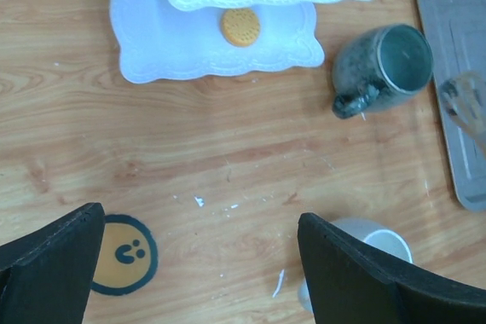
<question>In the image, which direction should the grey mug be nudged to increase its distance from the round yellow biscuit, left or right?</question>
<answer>right</answer>
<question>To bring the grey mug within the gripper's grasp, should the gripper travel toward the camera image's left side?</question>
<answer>no</answer>
